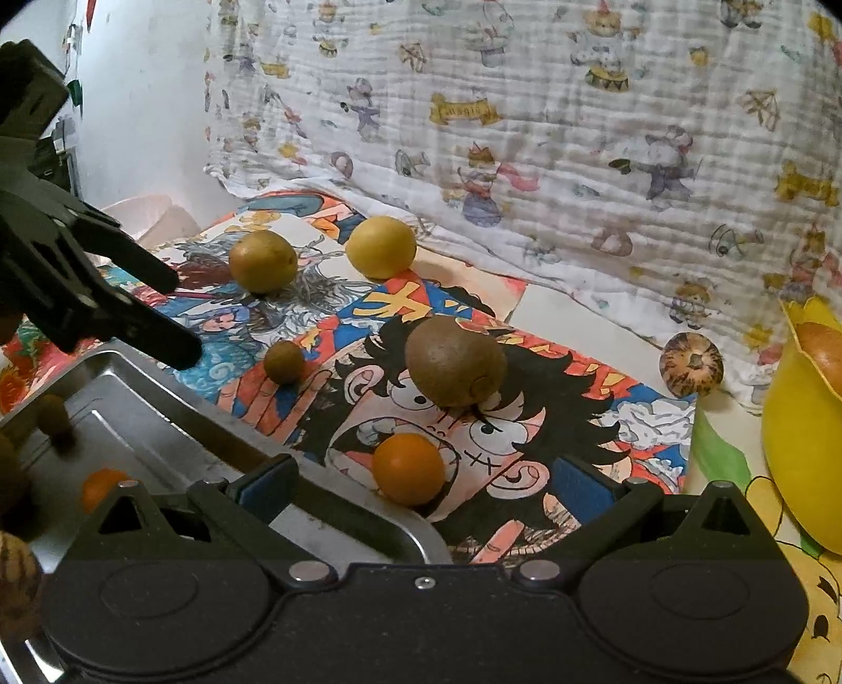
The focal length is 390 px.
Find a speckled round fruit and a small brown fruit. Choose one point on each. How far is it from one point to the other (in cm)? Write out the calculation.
Speckled round fruit: pixel (691, 364), depth ≈ 23.8 cm
Small brown fruit: pixel (283, 362), depth ≈ 22.9 cm
Gap across the image ≈ 27.9 cm
Depth gap = 23.8 - 22.9 = 0.9 cm
Straight-line distance = √(gap across the image² + depth gap²) = √(27.9² + 0.9²) = 27.9 cm
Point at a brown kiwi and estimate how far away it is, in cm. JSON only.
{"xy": [455, 362], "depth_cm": 21.4}
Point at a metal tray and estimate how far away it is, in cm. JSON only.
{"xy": [174, 421], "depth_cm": 20.4}
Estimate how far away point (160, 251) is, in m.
0.35
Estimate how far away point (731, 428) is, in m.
0.23
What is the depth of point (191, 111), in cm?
60.9
